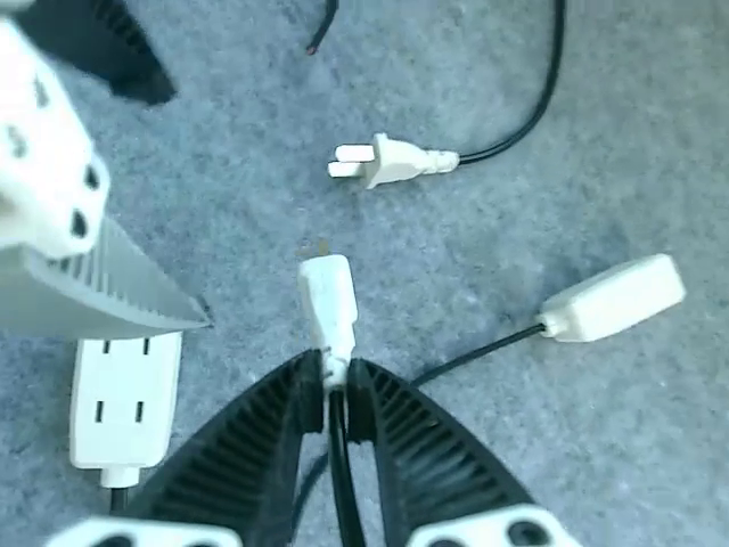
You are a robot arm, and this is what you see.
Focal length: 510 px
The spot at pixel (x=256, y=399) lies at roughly 106 millimetres from the camera.
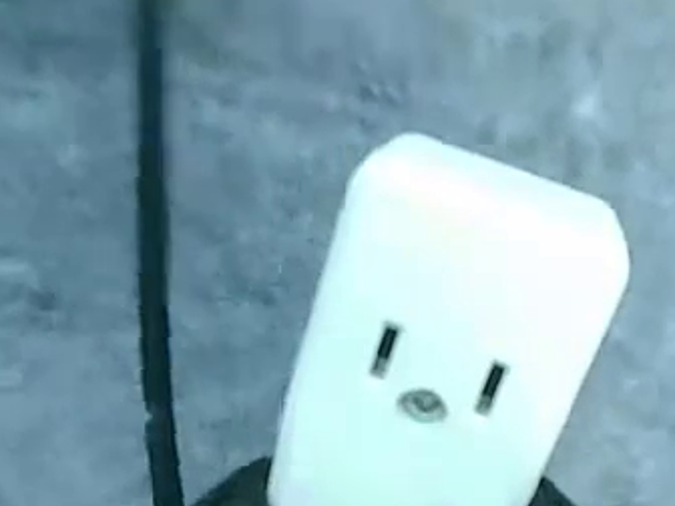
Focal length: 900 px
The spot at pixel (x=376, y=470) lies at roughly 110 millimetres from the camera.
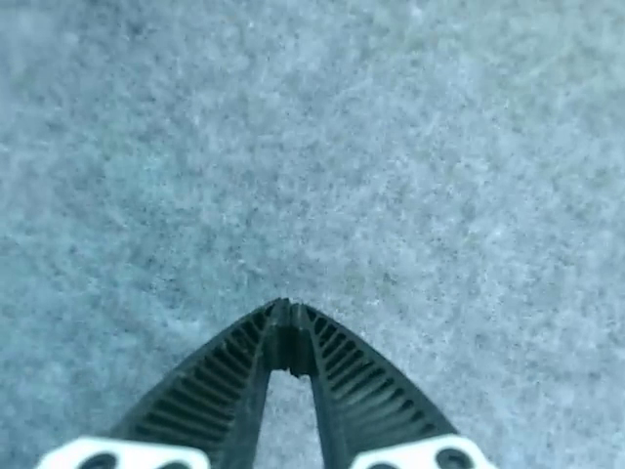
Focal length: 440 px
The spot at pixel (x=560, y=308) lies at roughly 148 millimetres from the camera.
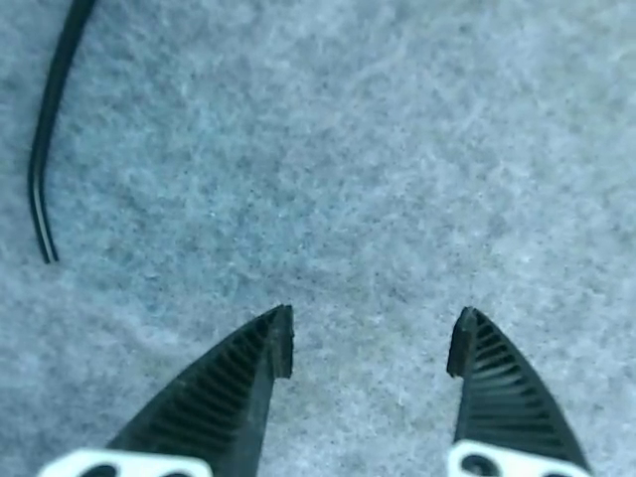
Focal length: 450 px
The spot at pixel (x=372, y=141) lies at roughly 124 millimetres from the camera.
